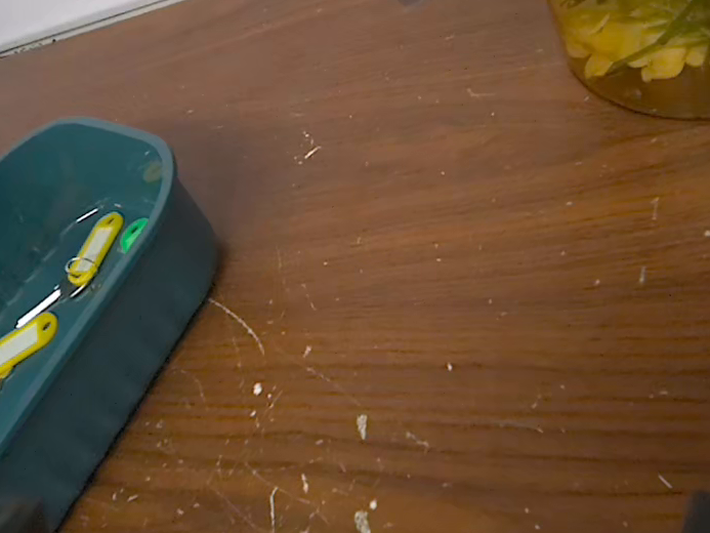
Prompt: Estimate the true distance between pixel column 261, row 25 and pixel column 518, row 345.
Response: 33.1 centimeters.

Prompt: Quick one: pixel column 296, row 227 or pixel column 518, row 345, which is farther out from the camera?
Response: Pixel column 296, row 227.

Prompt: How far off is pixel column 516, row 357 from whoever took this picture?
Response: 28.9 centimeters.

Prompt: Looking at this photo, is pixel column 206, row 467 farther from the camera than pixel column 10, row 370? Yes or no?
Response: No.

